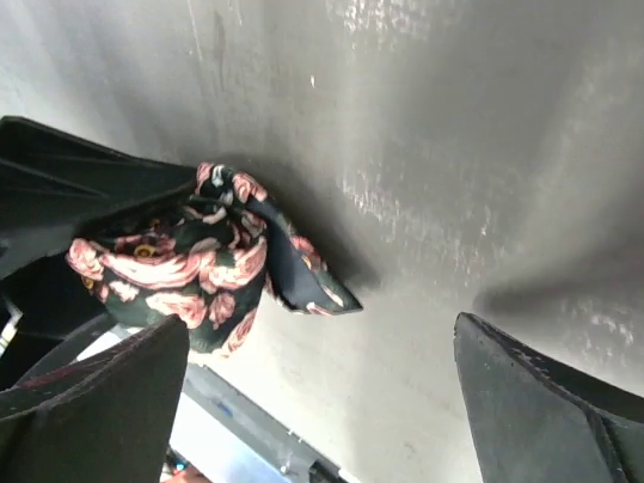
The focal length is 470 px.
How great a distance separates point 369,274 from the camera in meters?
0.175

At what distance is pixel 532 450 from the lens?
9.1 cm

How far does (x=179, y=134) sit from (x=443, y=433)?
0.586 ft

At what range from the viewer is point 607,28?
84 mm

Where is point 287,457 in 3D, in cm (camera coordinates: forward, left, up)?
(40.2, 3.0, -18.9)

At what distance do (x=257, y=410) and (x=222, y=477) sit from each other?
0.421 meters

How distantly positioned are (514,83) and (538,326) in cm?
7.3

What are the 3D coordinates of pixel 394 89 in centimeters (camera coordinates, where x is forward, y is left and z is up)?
(12.1, -1.9, 3.9)

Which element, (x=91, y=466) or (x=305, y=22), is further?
(x=305, y=22)

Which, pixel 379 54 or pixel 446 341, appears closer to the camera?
pixel 379 54

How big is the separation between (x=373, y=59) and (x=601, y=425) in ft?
0.311

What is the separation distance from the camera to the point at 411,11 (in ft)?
0.348

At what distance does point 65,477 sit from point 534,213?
11.4cm

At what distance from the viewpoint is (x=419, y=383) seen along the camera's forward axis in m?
0.199

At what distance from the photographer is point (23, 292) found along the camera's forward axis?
215mm

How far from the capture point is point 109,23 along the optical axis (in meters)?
0.185

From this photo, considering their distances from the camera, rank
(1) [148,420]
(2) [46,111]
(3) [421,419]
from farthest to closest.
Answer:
(2) [46,111]
(3) [421,419]
(1) [148,420]

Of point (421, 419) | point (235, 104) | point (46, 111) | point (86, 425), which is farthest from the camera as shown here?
point (46, 111)

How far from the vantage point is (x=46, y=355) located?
0.202 metres

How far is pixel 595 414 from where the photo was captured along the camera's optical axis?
72mm

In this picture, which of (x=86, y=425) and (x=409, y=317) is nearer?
(x=86, y=425)

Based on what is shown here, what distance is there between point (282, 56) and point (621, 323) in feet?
0.389

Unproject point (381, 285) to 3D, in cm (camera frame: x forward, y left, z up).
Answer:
(17.4, -2.2, -1.6)
